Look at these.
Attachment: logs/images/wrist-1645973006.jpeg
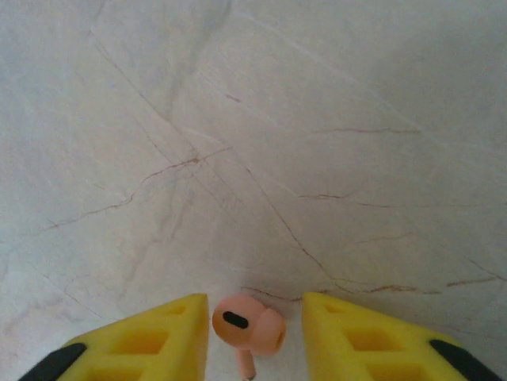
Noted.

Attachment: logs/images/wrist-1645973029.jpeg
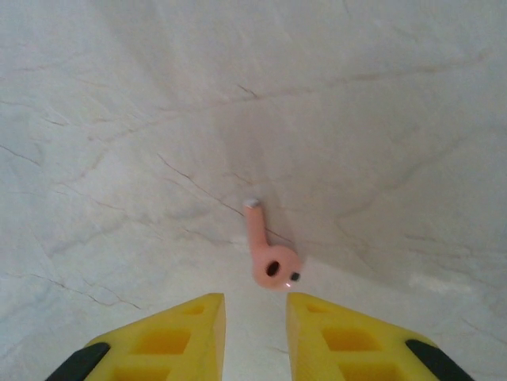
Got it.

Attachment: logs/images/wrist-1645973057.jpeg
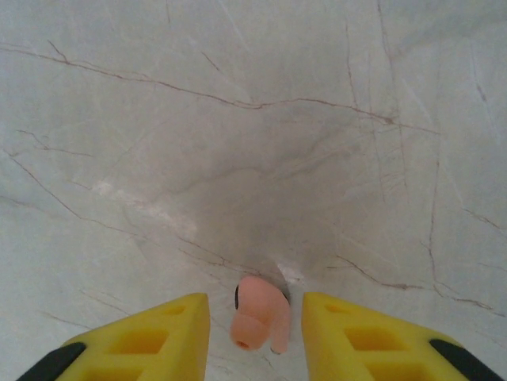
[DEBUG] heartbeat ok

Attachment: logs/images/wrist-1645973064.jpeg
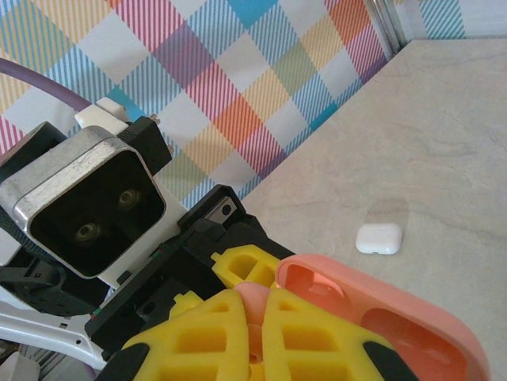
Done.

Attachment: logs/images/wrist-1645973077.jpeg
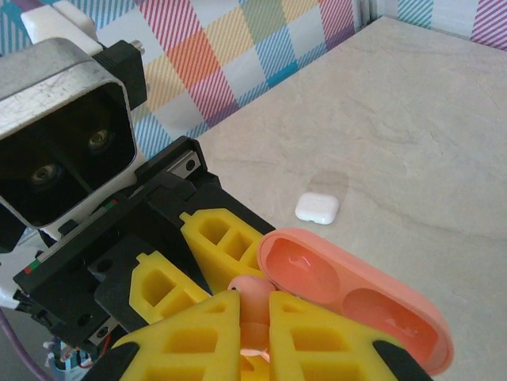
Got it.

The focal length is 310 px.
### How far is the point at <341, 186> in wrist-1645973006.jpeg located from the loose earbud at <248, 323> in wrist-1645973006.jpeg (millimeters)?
49 millimeters

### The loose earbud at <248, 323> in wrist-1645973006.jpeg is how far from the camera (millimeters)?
93 millimeters

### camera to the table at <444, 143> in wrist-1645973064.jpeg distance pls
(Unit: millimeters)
472 millimeters

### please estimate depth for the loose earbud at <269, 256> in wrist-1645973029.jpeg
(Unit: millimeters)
109 millimeters

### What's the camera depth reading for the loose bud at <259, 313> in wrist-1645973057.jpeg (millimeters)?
99 millimeters

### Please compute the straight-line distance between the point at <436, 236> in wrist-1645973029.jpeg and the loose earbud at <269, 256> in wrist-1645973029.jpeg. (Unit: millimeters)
52 millimeters

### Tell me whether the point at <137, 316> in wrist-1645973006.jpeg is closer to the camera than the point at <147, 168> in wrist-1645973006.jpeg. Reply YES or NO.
YES

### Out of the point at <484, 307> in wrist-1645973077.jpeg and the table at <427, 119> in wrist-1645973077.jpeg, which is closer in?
the point at <484, 307> in wrist-1645973077.jpeg

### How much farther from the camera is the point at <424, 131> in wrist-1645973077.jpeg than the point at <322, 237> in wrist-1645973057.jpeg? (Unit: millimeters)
376 millimeters

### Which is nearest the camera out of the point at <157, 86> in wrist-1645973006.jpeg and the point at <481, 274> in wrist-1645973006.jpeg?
the point at <481, 274> in wrist-1645973006.jpeg

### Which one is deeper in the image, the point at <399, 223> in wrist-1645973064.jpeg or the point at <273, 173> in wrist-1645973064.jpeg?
the point at <273, 173> in wrist-1645973064.jpeg

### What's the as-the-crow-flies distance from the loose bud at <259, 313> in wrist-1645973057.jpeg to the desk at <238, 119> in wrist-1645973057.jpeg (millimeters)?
61 millimeters

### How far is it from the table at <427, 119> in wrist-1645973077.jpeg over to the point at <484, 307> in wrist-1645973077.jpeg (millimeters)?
289 millimeters

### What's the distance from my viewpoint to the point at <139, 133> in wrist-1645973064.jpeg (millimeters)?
119 millimeters

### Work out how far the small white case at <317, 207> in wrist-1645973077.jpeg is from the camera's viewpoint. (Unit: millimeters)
439 millimeters

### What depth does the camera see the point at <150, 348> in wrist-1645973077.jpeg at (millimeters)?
62 millimeters

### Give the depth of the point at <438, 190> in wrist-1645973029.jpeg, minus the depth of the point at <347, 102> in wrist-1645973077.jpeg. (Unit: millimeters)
-484 millimeters

